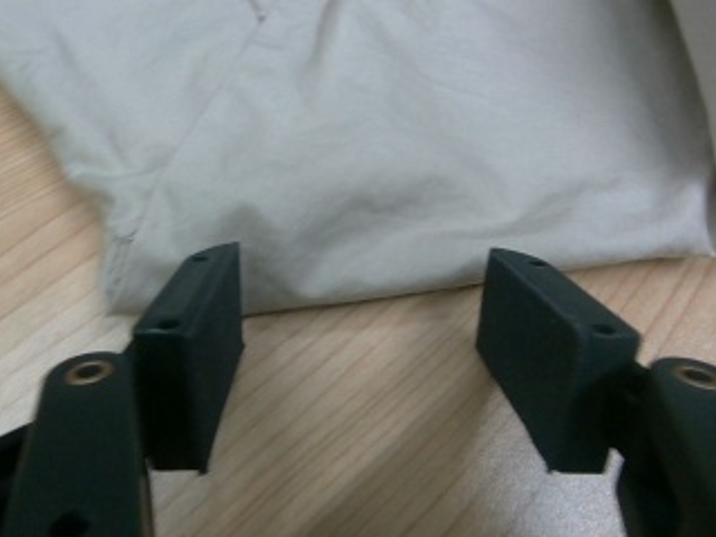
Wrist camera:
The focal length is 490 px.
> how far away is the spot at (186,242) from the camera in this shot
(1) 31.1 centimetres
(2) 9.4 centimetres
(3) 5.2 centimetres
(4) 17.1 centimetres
(2)
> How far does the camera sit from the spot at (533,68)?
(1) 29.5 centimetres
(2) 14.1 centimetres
(2)
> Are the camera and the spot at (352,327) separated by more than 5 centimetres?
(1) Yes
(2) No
(1)
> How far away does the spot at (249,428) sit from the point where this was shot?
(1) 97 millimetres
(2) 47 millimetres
(1)
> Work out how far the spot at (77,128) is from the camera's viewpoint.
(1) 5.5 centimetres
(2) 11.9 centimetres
(2)
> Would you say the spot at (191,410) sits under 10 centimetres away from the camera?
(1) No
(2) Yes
(2)
